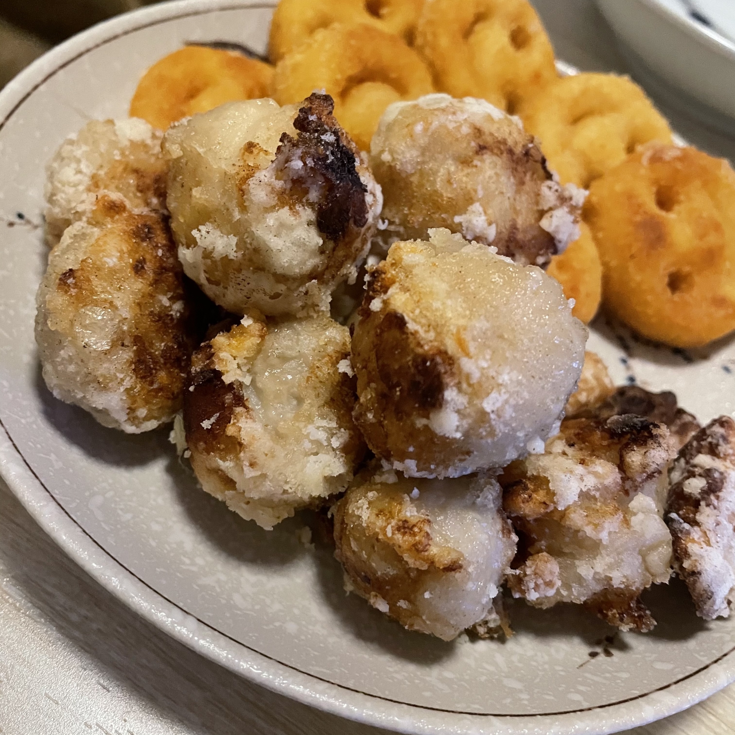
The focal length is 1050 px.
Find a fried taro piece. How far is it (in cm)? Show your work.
Position in the image: (460, 357)
Opposite edges: (438, 476), (482, 244)
Apparent size = sqrt((482 - 438)^2 + (476 - 244)^2) = 236 px
True size ≈ 4.3 cm
Depth = focal length * true size / apparent size = 1050 * 4.3 / 236 = 19.1 cm
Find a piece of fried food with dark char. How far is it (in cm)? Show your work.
Position in the image: (115, 319)
Opposite edges: (104, 195), (126, 431)
Apparent size = sqrt((126 - 104)^2 + (431 - 195)^2) = 237 px
True size ≈ 4.8 cm
Depth = focal length * true size / apparent size = 1050 * 4.8 / 237 = 21.3 cm
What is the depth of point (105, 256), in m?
0.215
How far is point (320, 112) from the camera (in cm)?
20.4
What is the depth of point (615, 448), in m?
0.216
